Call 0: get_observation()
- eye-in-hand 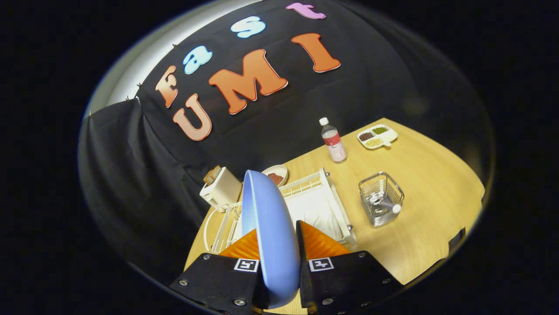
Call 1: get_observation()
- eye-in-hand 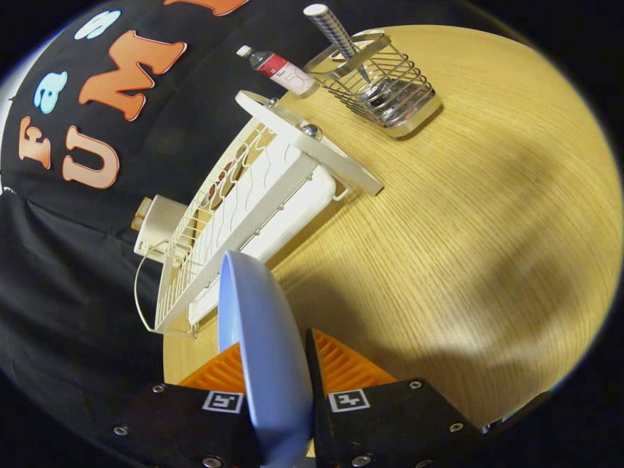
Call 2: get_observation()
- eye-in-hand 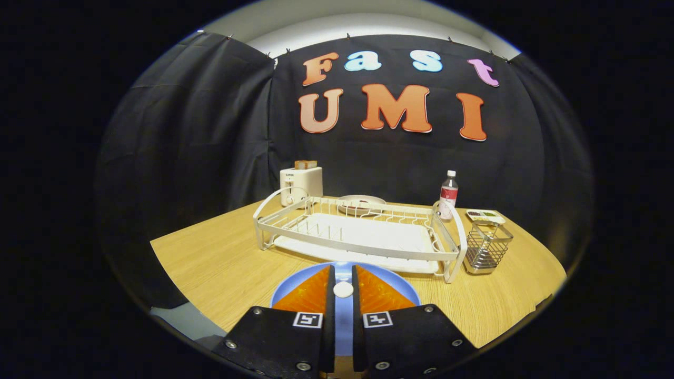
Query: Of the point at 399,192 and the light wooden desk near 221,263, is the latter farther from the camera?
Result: no
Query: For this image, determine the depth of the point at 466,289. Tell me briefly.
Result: Somewhere near 18.6 centimeters.
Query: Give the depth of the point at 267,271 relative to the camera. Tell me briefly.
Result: I'd estimate 28.1 centimeters.
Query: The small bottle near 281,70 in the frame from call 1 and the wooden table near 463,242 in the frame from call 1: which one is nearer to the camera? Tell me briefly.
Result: Should be the wooden table.
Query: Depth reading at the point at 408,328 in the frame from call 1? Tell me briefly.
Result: I'd estimate 13.8 centimeters.
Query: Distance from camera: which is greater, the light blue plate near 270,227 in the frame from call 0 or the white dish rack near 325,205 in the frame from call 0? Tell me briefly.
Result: The white dish rack is the more distant one.
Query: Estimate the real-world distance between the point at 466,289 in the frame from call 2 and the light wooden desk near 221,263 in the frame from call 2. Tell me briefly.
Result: The distance is about 48.2 centimeters.
